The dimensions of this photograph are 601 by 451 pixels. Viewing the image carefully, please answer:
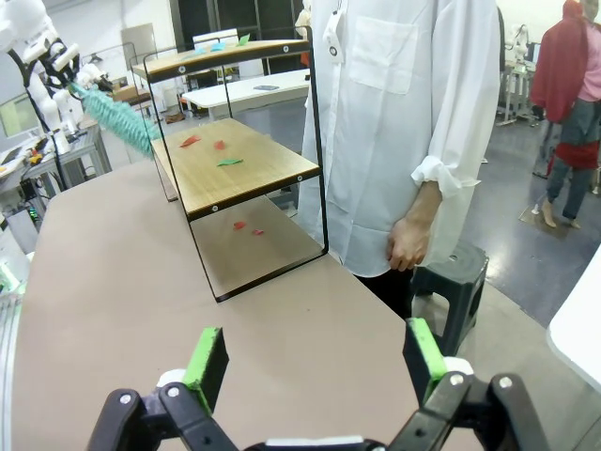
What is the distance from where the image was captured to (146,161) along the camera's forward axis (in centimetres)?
106.6

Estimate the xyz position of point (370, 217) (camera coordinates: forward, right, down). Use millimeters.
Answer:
(638, 132, -32)

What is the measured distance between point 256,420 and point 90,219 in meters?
0.717

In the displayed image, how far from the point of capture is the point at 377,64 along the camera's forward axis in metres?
0.498

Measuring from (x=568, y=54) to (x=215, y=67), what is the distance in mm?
1873

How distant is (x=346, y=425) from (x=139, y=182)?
2.879 feet

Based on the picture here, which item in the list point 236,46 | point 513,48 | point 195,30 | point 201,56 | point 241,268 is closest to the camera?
point 201,56

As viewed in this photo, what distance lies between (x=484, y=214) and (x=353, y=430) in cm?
193.6

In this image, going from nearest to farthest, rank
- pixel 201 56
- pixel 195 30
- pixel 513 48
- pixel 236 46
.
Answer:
pixel 201 56 → pixel 236 46 → pixel 513 48 → pixel 195 30

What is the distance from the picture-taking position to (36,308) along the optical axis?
1.679 ft

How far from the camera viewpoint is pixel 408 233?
22.34 inches

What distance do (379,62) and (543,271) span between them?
1532mm

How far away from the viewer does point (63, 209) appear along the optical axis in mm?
863

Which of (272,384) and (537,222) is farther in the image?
(537,222)

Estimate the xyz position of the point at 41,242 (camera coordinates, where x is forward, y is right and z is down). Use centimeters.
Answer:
(71.4, -69.1, 2.3)

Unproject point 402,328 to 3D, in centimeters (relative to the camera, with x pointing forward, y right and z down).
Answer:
(43.0, 13.6, 12.7)

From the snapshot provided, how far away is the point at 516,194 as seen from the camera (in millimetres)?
2041

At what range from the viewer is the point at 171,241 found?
654mm

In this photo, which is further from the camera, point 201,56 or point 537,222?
point 537,222

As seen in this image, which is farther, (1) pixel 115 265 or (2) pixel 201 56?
(1) pixel 115 265

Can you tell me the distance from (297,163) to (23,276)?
3.024 feet

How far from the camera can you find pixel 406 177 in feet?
1.880

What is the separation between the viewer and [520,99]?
331.2 centimetres
